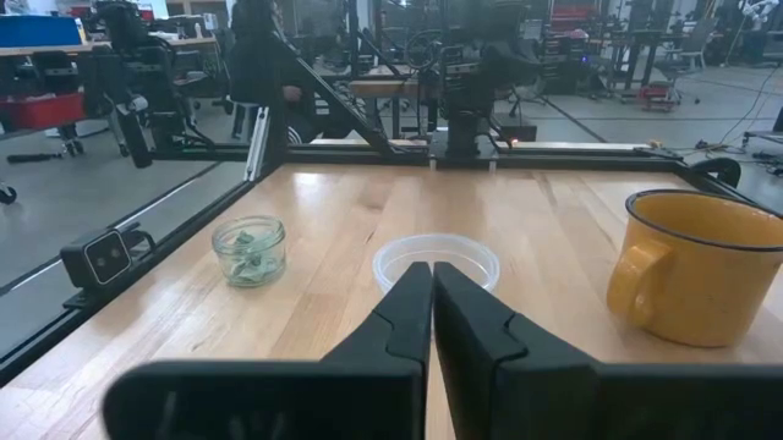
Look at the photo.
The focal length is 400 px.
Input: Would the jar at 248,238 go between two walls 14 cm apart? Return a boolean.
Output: true
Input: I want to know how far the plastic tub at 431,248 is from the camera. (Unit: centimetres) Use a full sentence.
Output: Seen from the camera, the plastic tub at 431,248 lies at a depth of 37.8 cm.
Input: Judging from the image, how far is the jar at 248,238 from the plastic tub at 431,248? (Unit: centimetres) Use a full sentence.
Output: The Euclidean distance from the jar at 248,238 to the plastic tub at 431,248 measures 19.5 cm.
